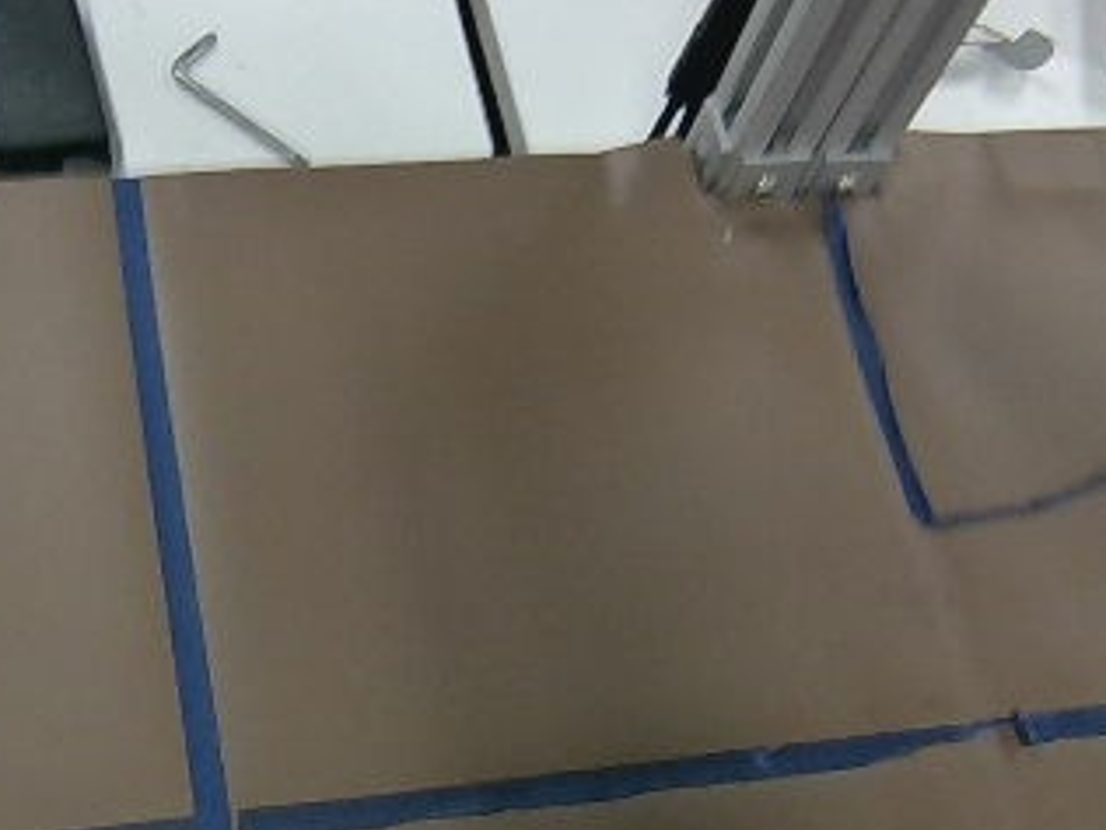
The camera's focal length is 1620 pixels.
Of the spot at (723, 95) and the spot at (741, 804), the spot at (741, 804) is lower.
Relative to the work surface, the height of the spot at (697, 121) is 2 cm.
